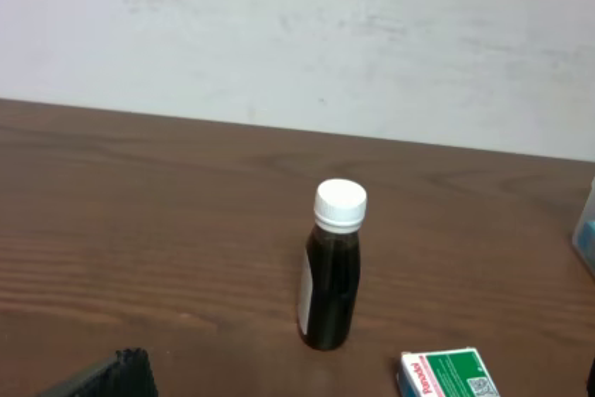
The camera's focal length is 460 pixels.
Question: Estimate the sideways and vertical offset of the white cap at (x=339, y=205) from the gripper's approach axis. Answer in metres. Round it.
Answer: Left by 0.01 m, then down by 0.04 m.

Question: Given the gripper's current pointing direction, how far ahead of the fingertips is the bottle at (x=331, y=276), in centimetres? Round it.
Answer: About 16 cm.

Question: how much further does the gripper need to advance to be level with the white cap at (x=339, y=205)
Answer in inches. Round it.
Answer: About 6 in.

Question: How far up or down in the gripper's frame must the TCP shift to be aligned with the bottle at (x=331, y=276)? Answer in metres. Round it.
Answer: Down by 0.09 m.

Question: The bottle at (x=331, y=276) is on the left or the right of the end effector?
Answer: Left.

